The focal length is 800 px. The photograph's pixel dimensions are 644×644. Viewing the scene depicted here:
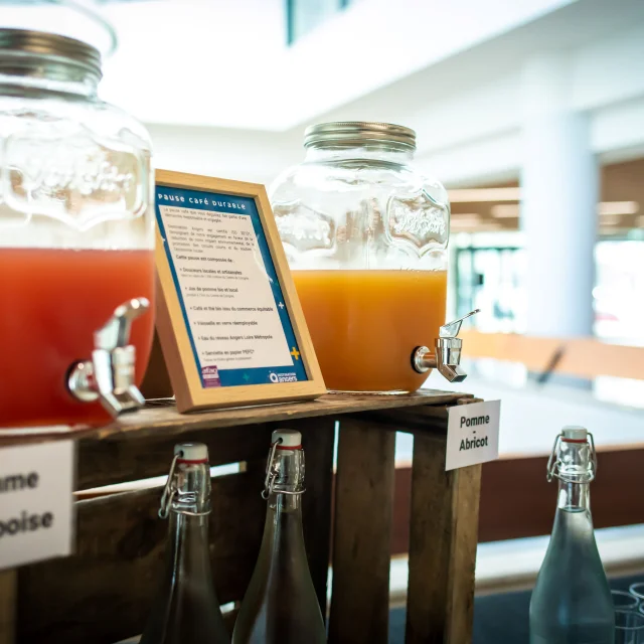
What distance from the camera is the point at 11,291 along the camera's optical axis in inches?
21.3

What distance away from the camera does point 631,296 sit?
48.4ft

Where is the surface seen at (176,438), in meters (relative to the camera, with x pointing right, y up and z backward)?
(-0.17, -0.13, -0.92)

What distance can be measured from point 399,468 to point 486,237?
44.1ft

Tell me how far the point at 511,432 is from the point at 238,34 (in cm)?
511

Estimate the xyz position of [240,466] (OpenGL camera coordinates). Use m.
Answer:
(-0.11, -0.19, -1.04)

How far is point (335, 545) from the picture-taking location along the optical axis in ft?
3.43

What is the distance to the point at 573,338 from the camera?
12.4ft

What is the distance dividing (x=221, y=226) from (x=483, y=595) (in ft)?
2.50

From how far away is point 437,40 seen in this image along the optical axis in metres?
4.82

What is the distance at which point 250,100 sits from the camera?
750 cm

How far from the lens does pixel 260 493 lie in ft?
3.41

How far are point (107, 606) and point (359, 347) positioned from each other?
41 centimetres

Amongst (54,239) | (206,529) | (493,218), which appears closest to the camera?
(54,239)

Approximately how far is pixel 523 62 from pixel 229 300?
475 centimetres

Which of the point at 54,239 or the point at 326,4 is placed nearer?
the point at 54,239

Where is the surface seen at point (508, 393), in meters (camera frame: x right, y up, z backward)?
(0.97, -0.37, -4.15)

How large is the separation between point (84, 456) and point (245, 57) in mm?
7229

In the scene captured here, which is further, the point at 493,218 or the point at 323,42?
the point at 493,218

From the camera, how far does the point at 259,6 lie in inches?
292

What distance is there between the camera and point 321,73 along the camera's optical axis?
6.52 m

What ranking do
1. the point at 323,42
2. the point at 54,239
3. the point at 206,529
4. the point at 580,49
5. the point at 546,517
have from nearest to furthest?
the point at 54,239, the point at 206,529, the point at 546,517, the point at 580,49, the point at 323,42

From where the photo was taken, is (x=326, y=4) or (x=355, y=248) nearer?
(x=355, y=248)
